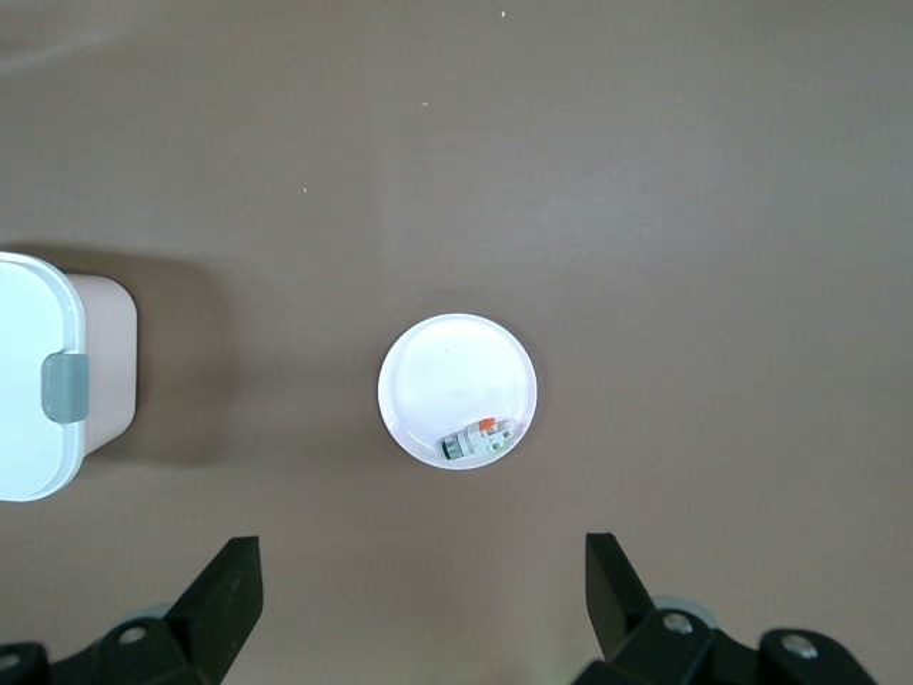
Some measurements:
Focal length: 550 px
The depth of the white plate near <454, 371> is 65.2 cm.
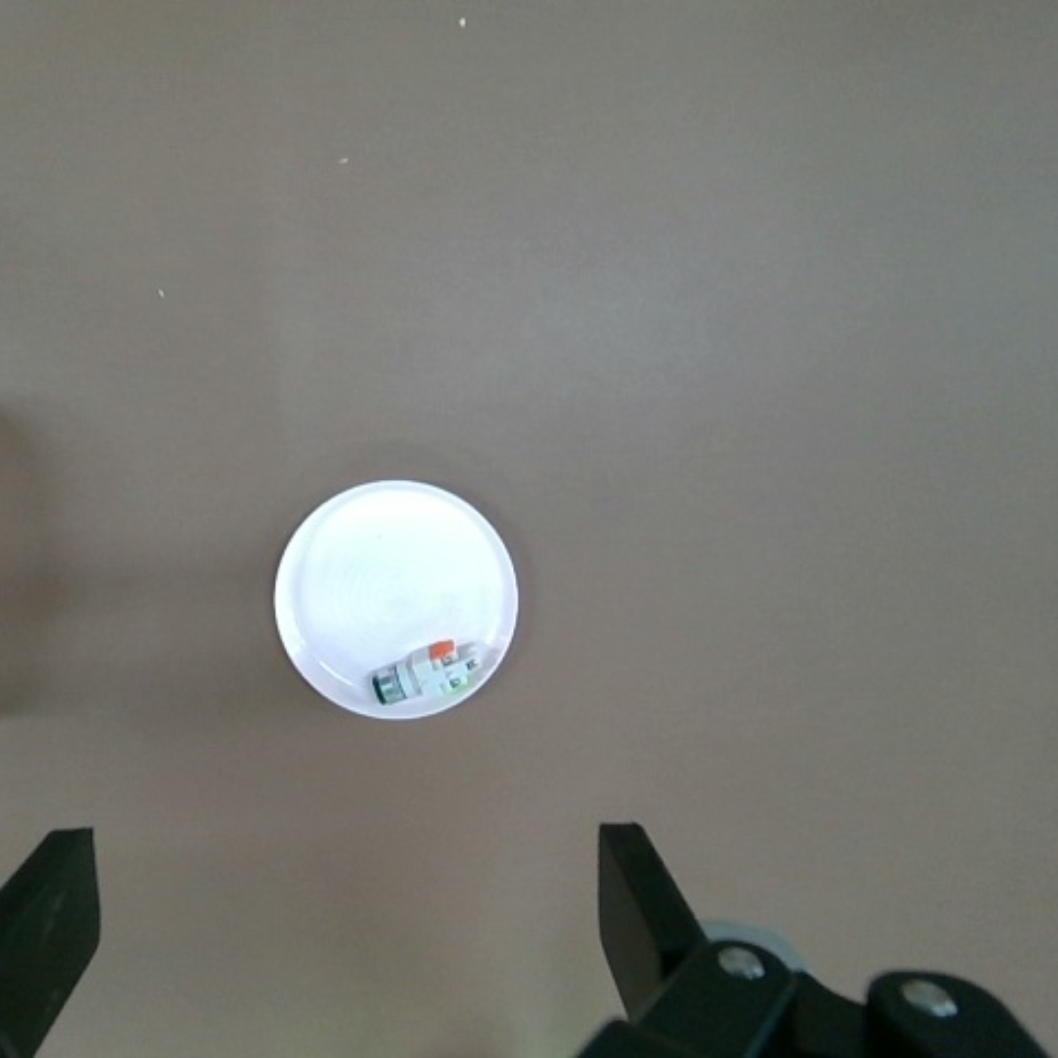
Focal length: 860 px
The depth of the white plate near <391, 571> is 65.9 cm.
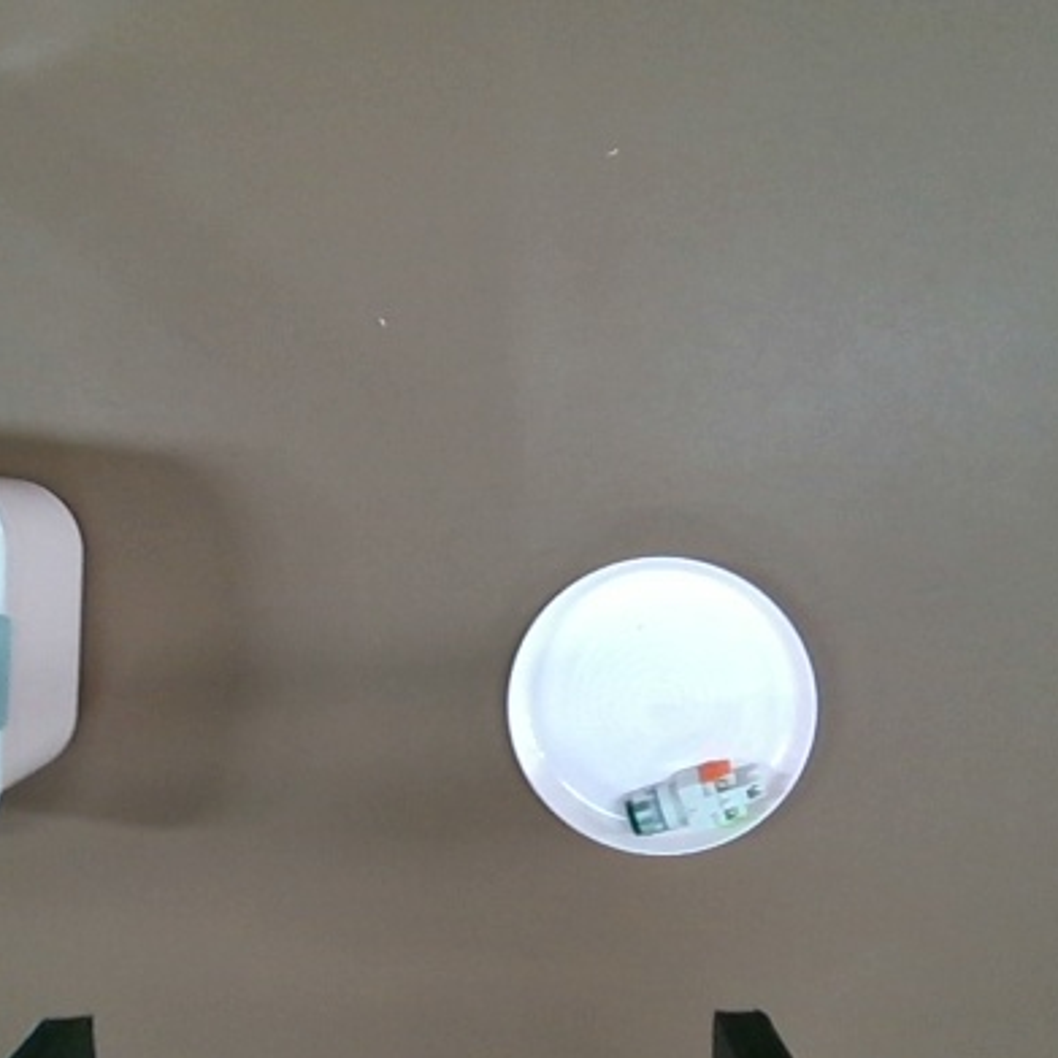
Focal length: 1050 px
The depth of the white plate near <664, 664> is 64.4 cm.
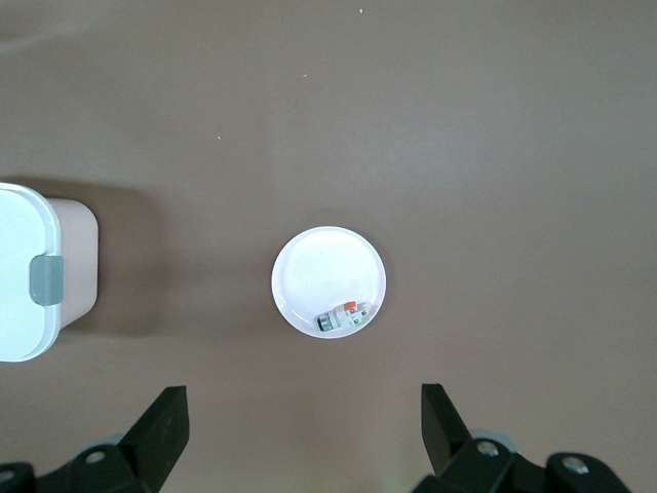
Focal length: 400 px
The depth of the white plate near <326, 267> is 65.3 cm.
